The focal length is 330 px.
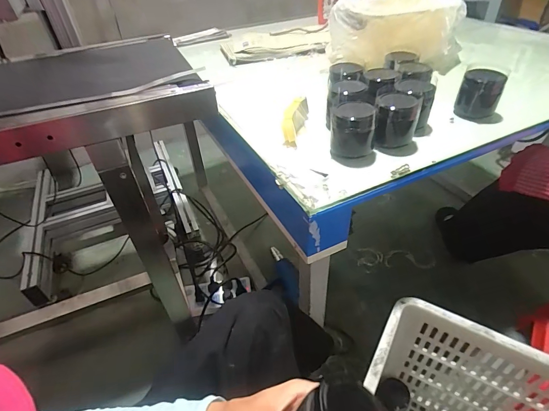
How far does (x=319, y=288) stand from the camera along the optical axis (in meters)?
0.59

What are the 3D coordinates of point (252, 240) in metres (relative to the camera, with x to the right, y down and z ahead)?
(-0.081, 0.127, 1.209)

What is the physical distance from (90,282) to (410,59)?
107.9cm

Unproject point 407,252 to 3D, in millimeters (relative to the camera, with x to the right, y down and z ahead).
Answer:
(446, 157, 1101)

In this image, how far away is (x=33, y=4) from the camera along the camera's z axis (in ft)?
2.41

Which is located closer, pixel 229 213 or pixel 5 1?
pixel 5 1

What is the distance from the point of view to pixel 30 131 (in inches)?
17.95

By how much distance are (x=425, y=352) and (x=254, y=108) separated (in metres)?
0.69

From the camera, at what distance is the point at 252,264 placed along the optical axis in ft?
3.51

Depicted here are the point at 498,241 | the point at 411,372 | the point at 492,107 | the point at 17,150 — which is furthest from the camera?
the point at 498,241

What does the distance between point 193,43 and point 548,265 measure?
1.32 metres

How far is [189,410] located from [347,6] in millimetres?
745

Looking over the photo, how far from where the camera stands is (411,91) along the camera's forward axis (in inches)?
20.97

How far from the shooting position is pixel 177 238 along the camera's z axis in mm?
1169

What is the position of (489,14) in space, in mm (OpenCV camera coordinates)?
(806, -718, 1234)

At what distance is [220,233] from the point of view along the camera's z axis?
3.916 ft

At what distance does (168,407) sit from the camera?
31.4cm

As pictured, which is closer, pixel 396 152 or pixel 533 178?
pixel 396 152

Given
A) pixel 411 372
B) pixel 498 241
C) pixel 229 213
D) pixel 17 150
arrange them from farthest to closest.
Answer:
pixel 229 213 > pixel 498 241 > pixel 411 372 > pixel 17 150

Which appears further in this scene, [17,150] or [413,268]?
[413,268]

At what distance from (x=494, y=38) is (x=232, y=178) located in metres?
1.06

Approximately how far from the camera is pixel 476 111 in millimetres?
577

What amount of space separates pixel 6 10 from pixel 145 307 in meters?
0.79
